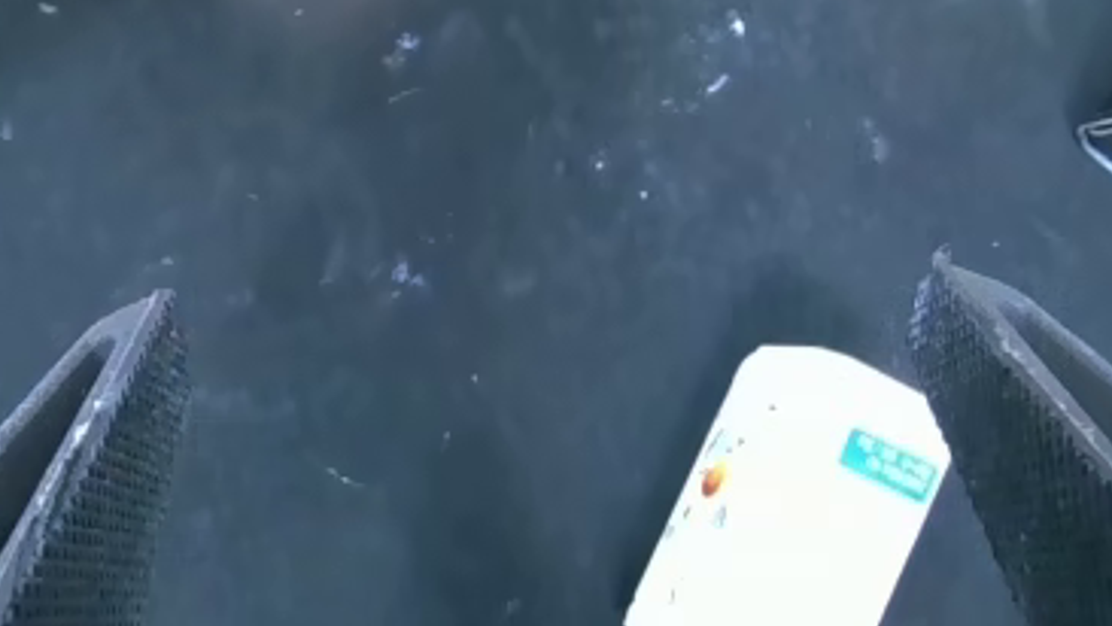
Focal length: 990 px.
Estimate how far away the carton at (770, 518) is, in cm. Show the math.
Actual size ≈ 5.1 cm
Endpoints: (687, 481), (898, 576)
Apparent size = √((898 − 687)² + (576 − 481)²) = 231 px
Depth = focal length × actual size / apparent size = 990 × 5.1 / 231 = 21.9 cm
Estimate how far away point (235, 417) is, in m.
0.235
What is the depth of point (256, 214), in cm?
23.5
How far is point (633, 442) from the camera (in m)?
0.249
